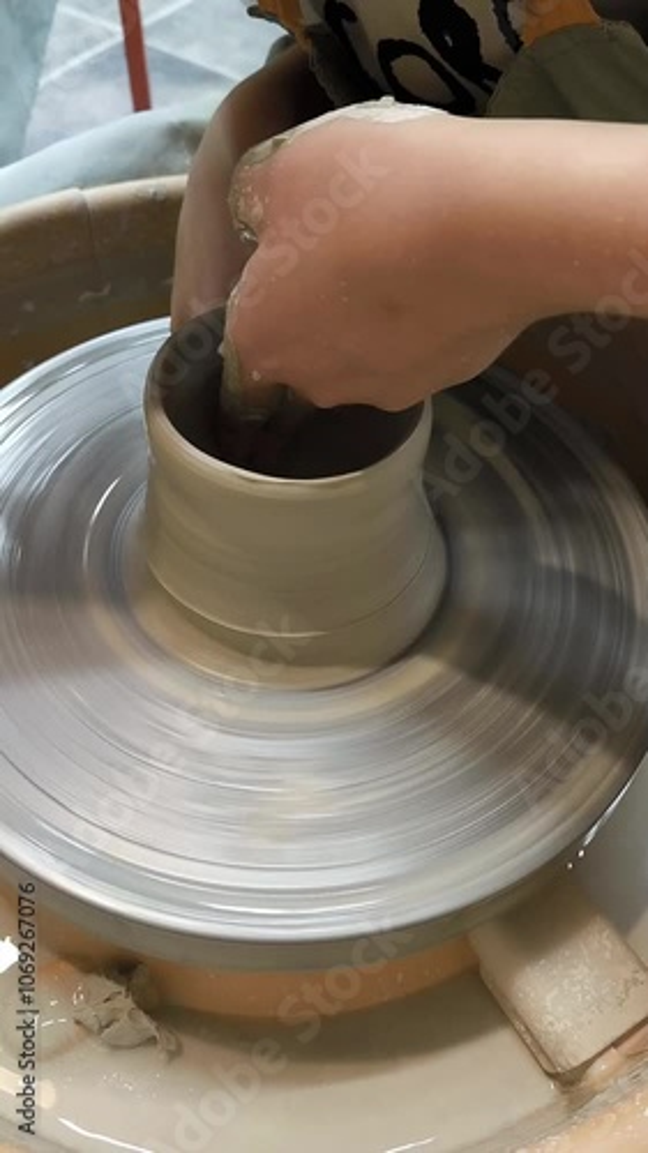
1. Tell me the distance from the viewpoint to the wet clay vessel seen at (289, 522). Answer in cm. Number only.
80.3
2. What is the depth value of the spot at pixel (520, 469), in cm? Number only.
95.2
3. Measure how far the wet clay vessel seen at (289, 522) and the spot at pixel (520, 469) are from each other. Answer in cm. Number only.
18.0
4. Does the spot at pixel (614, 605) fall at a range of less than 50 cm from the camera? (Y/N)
N
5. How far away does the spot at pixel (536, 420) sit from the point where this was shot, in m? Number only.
0.974
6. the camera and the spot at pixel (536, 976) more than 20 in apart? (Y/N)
Y
